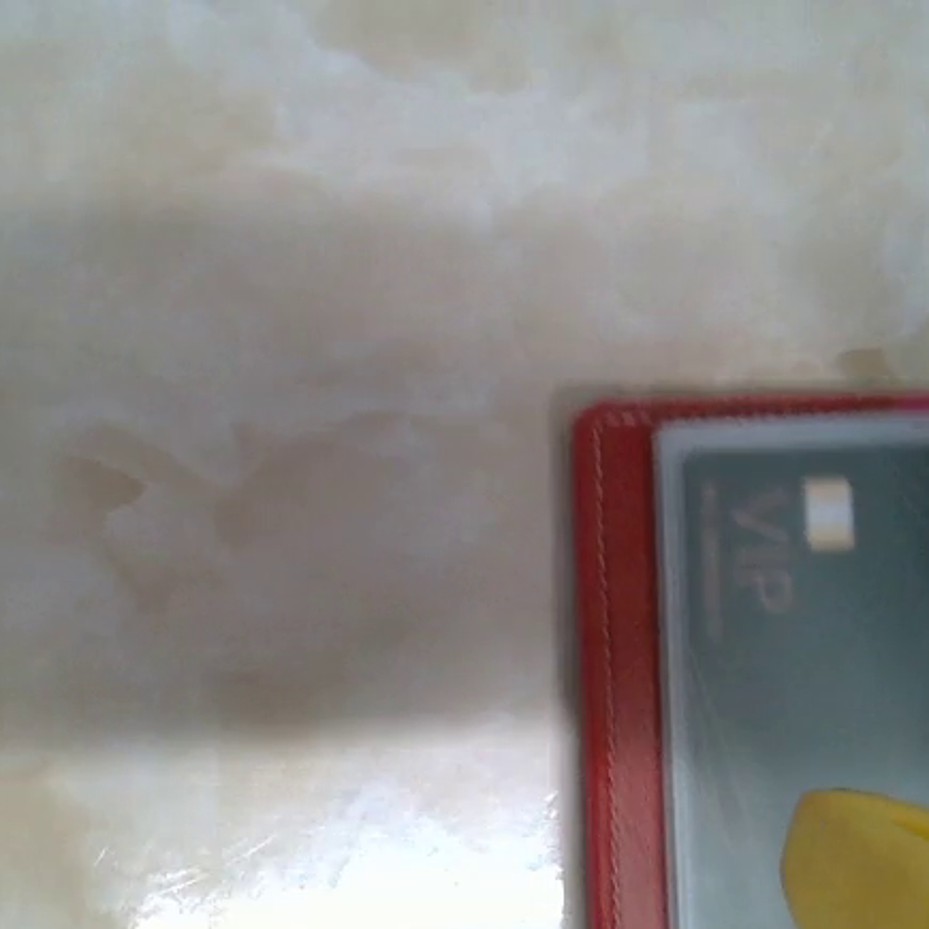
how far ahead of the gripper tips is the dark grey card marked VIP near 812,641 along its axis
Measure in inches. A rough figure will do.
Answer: approx. 2 inches
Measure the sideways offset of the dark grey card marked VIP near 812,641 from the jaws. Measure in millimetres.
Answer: 74 millimetres right
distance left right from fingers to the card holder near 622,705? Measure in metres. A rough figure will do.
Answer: 0.04 metres right
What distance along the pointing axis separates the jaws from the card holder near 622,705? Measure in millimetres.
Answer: approx. 43 millimetres
